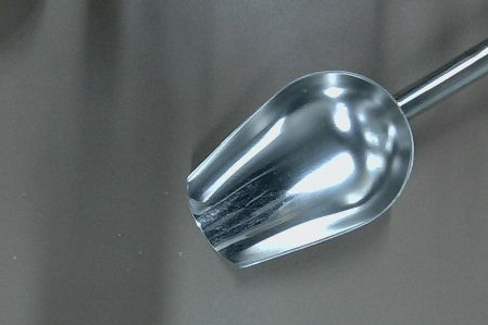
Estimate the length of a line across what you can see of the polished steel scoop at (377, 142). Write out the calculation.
Real span ≈ 8.2 cm
Edges: (353, 72), (397, 198)
Span in pixels = √((397 - 353)² + (198 - 72)²) = 133 px
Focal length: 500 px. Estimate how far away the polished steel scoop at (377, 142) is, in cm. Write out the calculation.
Distance = focal length × real span / span in pixels = 500 × 8.2 / 133 = 30.8 cm
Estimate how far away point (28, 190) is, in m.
0.350
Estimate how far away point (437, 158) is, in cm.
34.5
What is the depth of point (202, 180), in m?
0.334
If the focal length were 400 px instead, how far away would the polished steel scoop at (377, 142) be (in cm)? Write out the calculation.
Distance = focal length × real span / span in pixels = 400 × 8.2 / 133 = 24.7 cm
